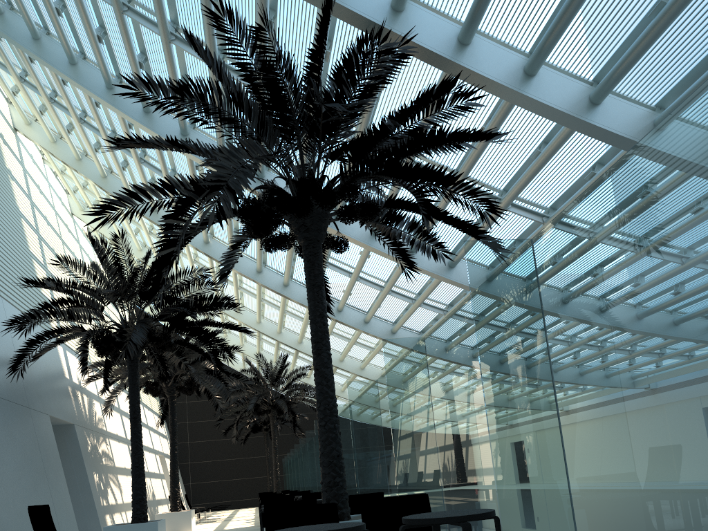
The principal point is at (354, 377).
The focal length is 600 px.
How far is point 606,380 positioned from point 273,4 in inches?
332

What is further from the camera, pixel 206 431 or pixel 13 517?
pixel 206 431

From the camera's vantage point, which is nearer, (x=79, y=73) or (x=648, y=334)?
(x=648, y=334)

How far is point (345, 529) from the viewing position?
4.01 metres

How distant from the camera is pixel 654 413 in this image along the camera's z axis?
122 inches

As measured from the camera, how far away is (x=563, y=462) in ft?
13.2

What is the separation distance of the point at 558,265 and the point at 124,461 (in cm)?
1953

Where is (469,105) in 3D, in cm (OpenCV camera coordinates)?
(140, -328, 727)

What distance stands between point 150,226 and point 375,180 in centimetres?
1676

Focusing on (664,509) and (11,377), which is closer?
(664,509)

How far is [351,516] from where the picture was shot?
7.51 meters

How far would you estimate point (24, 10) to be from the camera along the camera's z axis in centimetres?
1252

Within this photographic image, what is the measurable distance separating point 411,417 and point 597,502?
329 centimetres

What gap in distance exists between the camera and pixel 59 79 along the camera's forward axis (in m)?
14.7

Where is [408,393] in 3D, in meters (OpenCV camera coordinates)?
(0.62, 0.18, 6.90)

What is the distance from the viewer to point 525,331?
415cm

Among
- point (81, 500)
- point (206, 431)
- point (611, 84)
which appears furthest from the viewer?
point (206, 431)

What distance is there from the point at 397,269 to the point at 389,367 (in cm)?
859

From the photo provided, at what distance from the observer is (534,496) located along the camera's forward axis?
3.96m

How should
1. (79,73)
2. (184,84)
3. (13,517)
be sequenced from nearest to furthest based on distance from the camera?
(184,84), (13,517), (79,73)

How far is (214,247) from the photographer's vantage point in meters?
19.4

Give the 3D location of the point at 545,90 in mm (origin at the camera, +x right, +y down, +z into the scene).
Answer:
(2523, -3771, 7926)

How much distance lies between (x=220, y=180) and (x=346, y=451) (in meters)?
7.46
